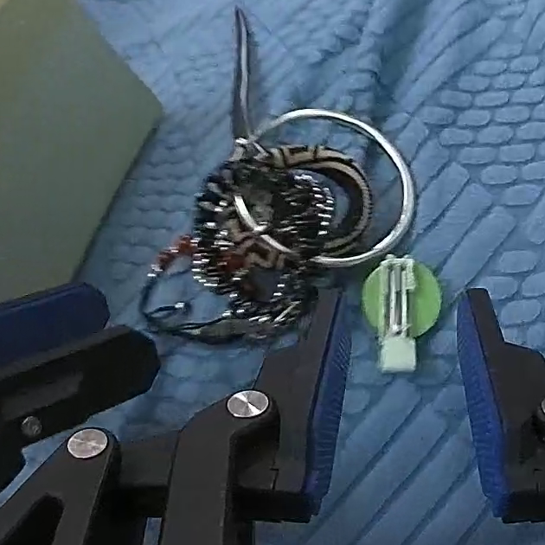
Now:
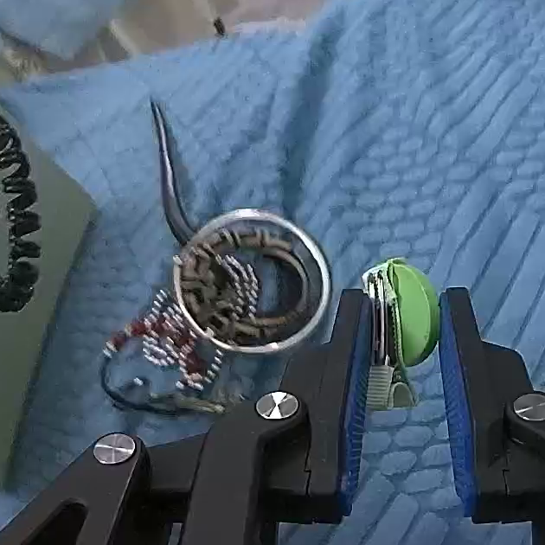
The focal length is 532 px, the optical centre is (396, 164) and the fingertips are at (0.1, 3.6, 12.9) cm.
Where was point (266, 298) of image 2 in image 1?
[338, 216]
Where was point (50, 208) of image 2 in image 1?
[112, 113]
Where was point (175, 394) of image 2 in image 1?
[220, 321]
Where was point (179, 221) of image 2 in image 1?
[245, 129]
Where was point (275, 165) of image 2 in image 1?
[368, 70]
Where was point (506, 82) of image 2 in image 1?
out of view
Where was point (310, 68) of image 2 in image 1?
out of view
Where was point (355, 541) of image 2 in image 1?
[416, 518]
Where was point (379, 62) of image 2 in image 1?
out of view
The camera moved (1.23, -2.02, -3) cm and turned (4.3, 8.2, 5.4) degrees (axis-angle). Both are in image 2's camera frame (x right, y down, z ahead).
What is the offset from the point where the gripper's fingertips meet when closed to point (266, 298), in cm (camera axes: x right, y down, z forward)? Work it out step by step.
Same point in image 1: (338, 216)
Lens distortion: too large to triangulate
Depth by eye ≈ 21.0 cm
Right of the camera ≈ -5.4 cm
Down from the camera ≈ 5.5 cm
From the fingertips = (right, down, depth) − fingertips = (-5.4, 5.5, 21.0) − (0.1, 3.6, 12.9) = (-5.5, 1.9, 8.1) cm
Between the fingers? no
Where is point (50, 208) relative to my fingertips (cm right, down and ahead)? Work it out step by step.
Same point in image 1: (112, 113)
Lens distortion: too large to triangulate
Depth by eye ≈ 23.8 cm
Right of the camera ≈ -18.4 cm
Down from the camera ≈ 2.3 cm
From the fingertips = (right, down, depth) − fingertips = (-18.4, 2.3, 23.8) − (0.1, 3.6, 12.9) = (-18.5, -1.3, 10.9) cm
Between the fingers? no
